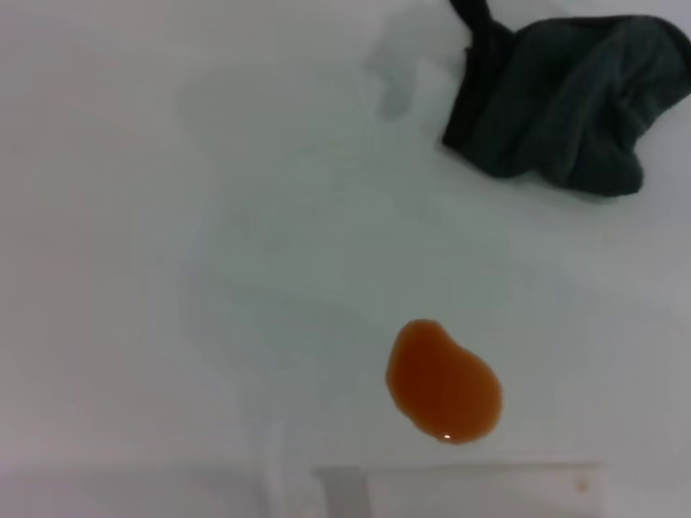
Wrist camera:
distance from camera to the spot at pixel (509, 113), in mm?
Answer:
Approx. 292 mm.
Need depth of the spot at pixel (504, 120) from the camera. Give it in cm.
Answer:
Approx. 29.1 cm.
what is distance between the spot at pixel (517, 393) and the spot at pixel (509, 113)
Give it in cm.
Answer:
Approx. 12.3 cm.
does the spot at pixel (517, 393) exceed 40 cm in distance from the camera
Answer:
No.
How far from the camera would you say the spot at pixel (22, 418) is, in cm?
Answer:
Approx. 22.2 cm.
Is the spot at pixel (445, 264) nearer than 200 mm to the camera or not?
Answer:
No.
